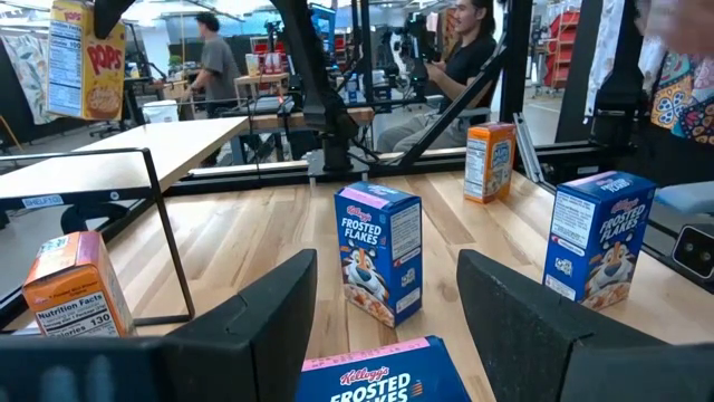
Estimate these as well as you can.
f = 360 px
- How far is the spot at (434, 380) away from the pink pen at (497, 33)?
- This image doesn't seem to have a pink pen in it.
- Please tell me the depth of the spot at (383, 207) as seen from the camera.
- Close to 30.0 cm.
